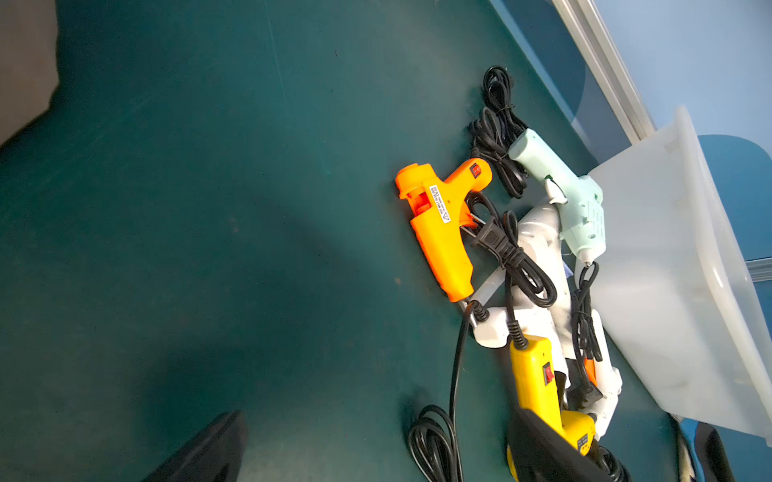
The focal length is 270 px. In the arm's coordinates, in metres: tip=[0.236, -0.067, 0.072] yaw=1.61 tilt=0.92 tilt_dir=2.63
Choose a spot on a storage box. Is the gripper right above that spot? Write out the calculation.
Storage box: pixel (668, 271)
Going straight down, the gripper lands at: (319, 384)
Error right in the picture ≈ 0.318 m
Error up in the picture ≈ 0.078 m
Picture right, in the arm's axes = (cos(yaw), sin(yaw)) = (cos(1.61), sin(1.61)) = (-0.039, 0.999)
Picture up, in the arm's axes = (-sin(yaw), cos(yaw)) = (-0.999, -0.039)
Move = error right × picture right + error up × picture up = 0.318 × (-0.039, 0.999) + 0.078 × (-0.999, -0.039) = (-0.090, 0.315) m
Goal = tip + move = (0.236, -0.067) + (-0.090, 0.315) = (0.146, 0.248) m
Distance to move = √((-0.090)² + 0.315²) = 0.328 m
Lined up (within 0.02 m)? 0.328 ≥ 0.02, so no
